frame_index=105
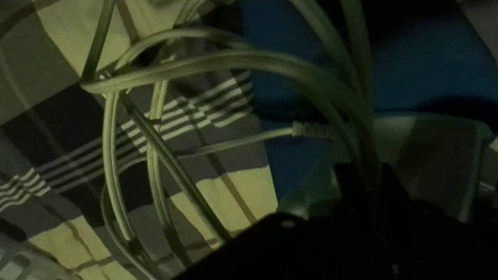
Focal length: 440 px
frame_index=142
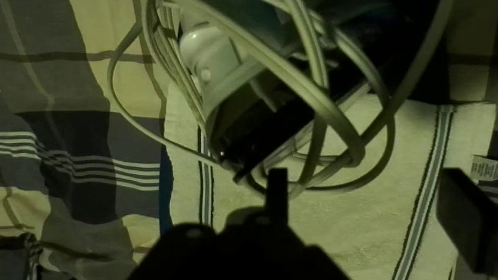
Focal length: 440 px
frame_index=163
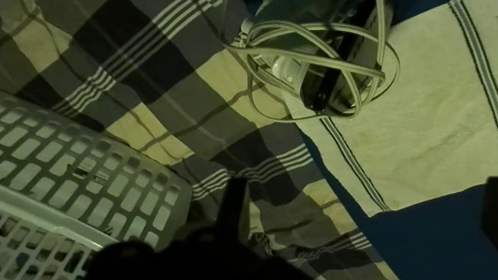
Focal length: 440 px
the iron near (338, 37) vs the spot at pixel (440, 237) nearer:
iron near (338, 37)
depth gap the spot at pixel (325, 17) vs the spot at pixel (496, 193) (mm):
230
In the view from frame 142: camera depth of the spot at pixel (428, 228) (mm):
410
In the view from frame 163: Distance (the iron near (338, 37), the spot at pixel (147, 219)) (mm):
595
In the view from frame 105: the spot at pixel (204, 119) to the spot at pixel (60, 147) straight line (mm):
185
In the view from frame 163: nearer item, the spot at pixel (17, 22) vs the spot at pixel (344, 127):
spot at pixel (344, 127)
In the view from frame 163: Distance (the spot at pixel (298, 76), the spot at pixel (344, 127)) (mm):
332
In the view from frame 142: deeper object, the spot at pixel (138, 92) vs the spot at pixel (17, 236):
spot at pixel (17, 236)
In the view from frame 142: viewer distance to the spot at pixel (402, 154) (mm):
382
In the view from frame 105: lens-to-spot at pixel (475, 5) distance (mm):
312
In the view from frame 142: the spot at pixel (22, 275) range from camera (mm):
721
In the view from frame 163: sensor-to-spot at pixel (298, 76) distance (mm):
349
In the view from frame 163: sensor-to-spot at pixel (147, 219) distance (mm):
831
